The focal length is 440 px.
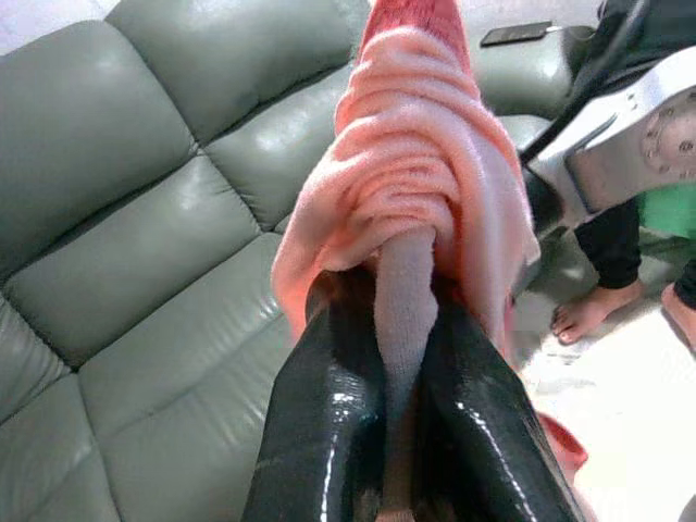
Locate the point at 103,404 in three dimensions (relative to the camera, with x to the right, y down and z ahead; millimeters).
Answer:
(-440, 260, 781)

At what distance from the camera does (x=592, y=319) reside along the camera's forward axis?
0.983m

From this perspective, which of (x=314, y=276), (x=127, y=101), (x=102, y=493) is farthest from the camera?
(x=127, y=101)

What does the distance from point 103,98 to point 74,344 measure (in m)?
0.504

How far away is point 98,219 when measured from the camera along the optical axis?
923 mm

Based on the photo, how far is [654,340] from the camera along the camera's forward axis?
94.8cm

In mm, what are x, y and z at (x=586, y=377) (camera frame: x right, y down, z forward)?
(508, 257, 937)

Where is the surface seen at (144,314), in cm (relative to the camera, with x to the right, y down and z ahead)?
(-43.2, 11.8, 92.0)

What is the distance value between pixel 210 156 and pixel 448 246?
105.4 cm

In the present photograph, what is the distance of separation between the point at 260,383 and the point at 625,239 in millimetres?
790

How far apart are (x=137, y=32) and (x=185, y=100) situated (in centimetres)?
16.6

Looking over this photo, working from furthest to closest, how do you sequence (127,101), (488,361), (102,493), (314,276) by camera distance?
(127,101)
(102,493)
(314,276)
(488,361)

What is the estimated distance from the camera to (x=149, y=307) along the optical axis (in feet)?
3.029

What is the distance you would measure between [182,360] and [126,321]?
20.2 centimetres

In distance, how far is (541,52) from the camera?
0.988 meters

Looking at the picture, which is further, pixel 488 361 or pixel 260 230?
pixel 260 230

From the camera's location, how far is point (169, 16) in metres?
0.950

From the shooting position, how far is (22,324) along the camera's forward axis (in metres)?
0.863

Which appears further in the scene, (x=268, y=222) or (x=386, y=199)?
(x=268, y=222)

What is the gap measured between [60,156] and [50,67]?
17.7 centimetres

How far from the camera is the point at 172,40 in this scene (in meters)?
0.956

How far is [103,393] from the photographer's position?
0.801 metres

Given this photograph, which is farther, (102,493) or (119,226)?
(119,226)
